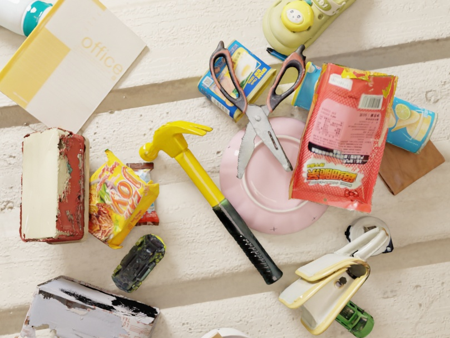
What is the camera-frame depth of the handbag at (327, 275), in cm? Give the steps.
Edges: (381, 227), (302, 325)
Actual size across the line of sight ≈ 18.4 cm
Size in pixels = √((381 - 302)² + (325 - 227)²) = 126 px
Focal length ≈ 510 px
Depth = focal length · actual size / size in pixels = 510 · 18.4 / 126 = 74.5 cm
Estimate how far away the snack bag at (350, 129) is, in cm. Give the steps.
Edges: (357, 69), (329, 206)
Actual size across the line of sight ≈ 20.3 cm
Size in pixels = √((357 - 329)² + (206 - 69)²) = 140 px
Depth = focal length · actual size / size in pixels = 510 · 20.3 / 140 = 74.0 cm
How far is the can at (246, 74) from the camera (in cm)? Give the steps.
Edges: (256, 55), (215, 105)
Actual size across the line of sight ≈ 10.2 cm
Size in pixels = √((256 - 215)² + (105 - 55)²) = 65 px
Depth = focal length · actual size / size in pixels = 510 · 10.2 / 65 = 80.0 cm
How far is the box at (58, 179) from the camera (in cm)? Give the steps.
Edges: (55, 128), (52, 244)
Actual size across the line of sight ≈ 17.4 cm
Size in pixels = √((55 - 52)² + (244 - 128)²) = 116 px
Depth = focal length · actual size / size in pixels = 510 · 17.4 / 116 = 76.5 cm
